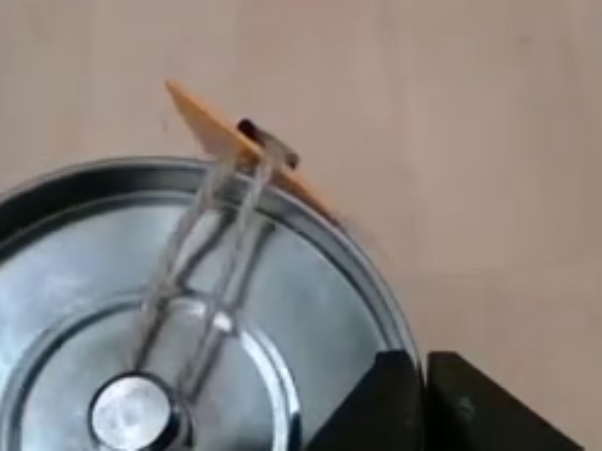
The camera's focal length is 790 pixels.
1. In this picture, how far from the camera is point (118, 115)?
About 23.8 cm from the camera.
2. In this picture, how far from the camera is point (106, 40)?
About 24.8 cm from the camera.
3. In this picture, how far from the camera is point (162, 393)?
About 11.9 cm from the camera.
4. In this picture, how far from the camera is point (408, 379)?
About 9.4 cm from the camera.
